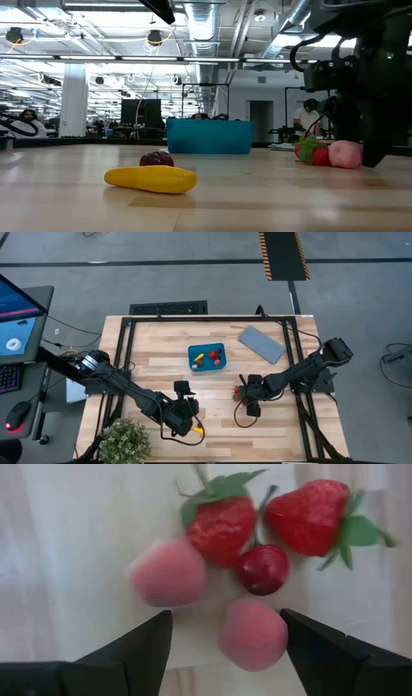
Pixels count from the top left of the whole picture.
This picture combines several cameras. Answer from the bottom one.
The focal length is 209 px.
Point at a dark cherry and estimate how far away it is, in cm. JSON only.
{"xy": [264, 569], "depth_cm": 9.2}
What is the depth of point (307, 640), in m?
0.081
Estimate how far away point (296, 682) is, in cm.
11.4
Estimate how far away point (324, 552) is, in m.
0.087
